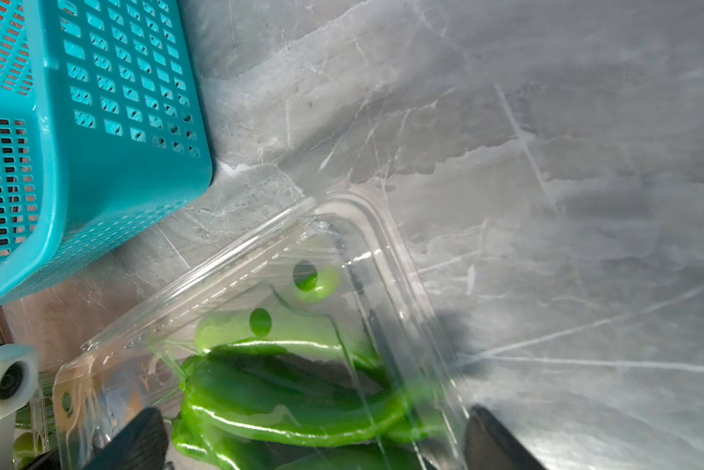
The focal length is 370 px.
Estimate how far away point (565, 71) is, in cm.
12.9
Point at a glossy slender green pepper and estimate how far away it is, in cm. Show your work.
Position in the image: (259, 409)
Endpoints: (185, 393), (401, 418)
Apparent size = √((401 − 185)² + (418 − 393)²) = 217 px
True size ≈ 9.9 cm
Distance = focal length × true size / apparent size = 370 × 9.9 / 217 = 16.9 cm
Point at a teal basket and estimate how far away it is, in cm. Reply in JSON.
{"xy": [58, 151], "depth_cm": 14.3}
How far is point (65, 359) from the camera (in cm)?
41.6
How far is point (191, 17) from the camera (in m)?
0.254
